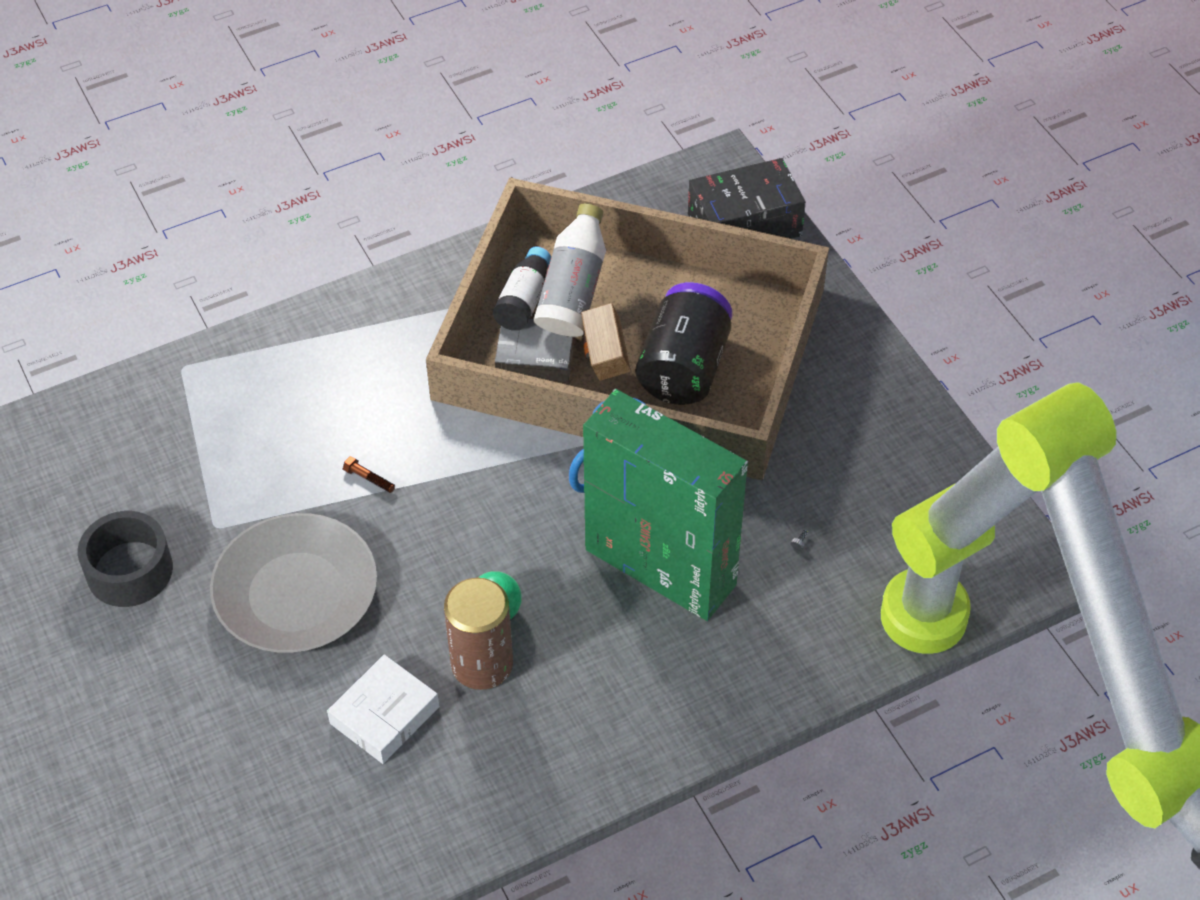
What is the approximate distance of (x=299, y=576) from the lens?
224.6 centimetres

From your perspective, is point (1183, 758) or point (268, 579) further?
point (268, 579)

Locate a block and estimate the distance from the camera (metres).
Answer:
(605, 341), 2.337 metres

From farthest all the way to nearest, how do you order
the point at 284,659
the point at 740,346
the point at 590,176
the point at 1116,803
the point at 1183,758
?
1. the point at 590,176
2. the point at 1116,803
3. the point at 740,346
4. the point at 284,659
5. the point at 1183,758

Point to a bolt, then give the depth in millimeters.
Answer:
[367,474], 2315 millimeters

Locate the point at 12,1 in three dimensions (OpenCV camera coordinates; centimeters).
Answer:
(-109.4, -83.5, 382.5)

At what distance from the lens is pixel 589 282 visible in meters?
2.380

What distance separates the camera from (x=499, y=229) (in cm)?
247.7

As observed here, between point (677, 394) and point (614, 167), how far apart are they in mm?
1272

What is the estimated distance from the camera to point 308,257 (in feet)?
11.278

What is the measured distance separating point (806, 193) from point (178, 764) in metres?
1.784

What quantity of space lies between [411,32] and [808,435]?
169.7 cm

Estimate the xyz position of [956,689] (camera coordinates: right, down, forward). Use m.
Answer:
(0.509, 0.342, 2.934)

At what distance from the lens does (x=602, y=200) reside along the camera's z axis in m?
2.484

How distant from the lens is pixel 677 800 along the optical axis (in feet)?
6.911

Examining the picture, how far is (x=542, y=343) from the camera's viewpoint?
2.408m

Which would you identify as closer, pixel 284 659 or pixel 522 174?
pixel 284 659

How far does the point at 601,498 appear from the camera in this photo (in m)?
2.168

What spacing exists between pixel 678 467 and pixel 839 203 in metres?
1.553
